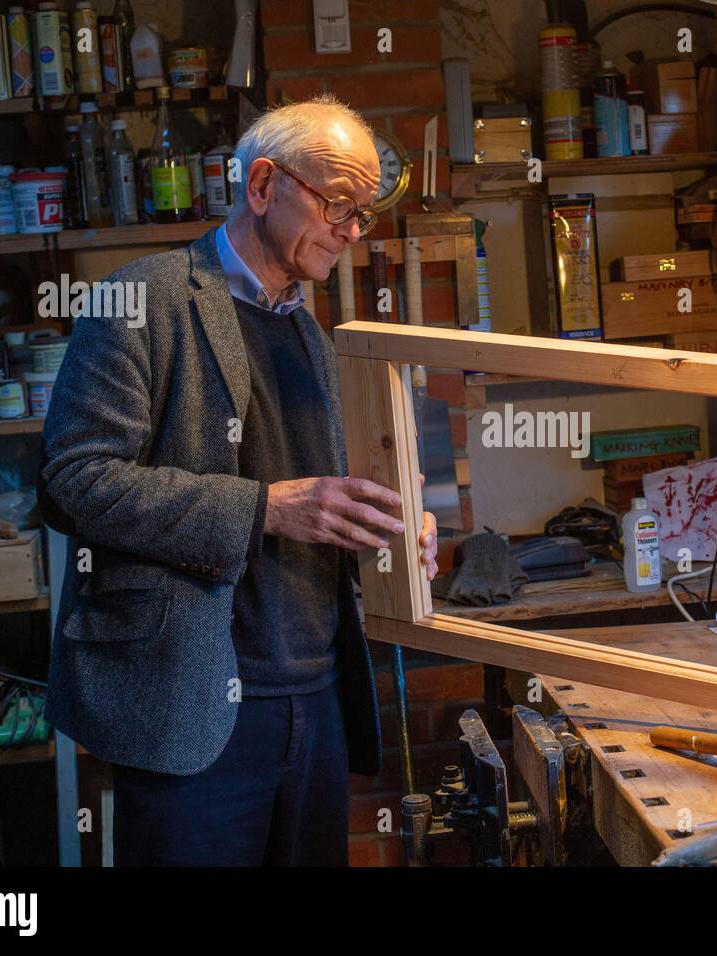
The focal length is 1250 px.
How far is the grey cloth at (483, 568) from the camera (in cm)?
273.0
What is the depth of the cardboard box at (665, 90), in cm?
307.8
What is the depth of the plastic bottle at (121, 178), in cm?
291.4
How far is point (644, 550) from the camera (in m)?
2.754
